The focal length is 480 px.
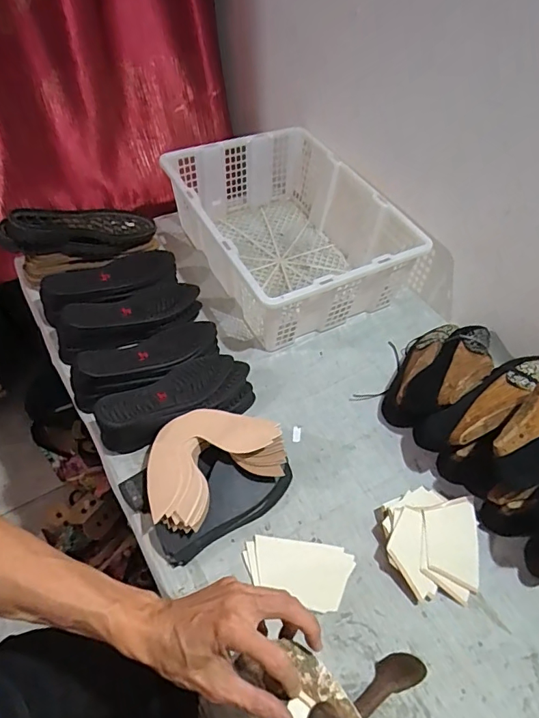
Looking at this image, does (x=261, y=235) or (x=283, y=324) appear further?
(x=261, y=235)

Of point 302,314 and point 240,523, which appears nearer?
point 240,523

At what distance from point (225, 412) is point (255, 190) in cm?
61.7

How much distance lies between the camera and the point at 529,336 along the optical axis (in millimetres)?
850

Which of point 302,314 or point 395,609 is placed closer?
point 395,609

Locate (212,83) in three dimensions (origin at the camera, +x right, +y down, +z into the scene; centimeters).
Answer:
(-12.5, -59.9, 103.2)

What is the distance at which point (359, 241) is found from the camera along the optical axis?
987 millimetres

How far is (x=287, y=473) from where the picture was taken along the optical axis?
695mm

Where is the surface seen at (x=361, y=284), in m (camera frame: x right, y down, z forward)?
(0.159, -0.129, 0.819)

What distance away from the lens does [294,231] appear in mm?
1066

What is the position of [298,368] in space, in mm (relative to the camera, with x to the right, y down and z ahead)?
(53, 17, 855)

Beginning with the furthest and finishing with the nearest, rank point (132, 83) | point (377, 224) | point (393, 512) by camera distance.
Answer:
1. point (132, 83)
2. point (377, 224)
3. point (393, 512)

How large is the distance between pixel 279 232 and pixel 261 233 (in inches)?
1.58

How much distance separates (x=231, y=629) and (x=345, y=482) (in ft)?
1.224

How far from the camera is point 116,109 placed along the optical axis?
1053 millimetres

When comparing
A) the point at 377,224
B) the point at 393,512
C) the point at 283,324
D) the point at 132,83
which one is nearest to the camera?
the point at 393,512

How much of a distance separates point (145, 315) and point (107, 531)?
0.636 metres

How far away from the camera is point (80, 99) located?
98.6 cm

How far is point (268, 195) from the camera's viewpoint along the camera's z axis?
3.703ft

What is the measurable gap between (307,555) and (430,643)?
0.180 m

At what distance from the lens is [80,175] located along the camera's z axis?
1.070 meters

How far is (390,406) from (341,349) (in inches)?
5.94

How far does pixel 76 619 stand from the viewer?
39.0cm
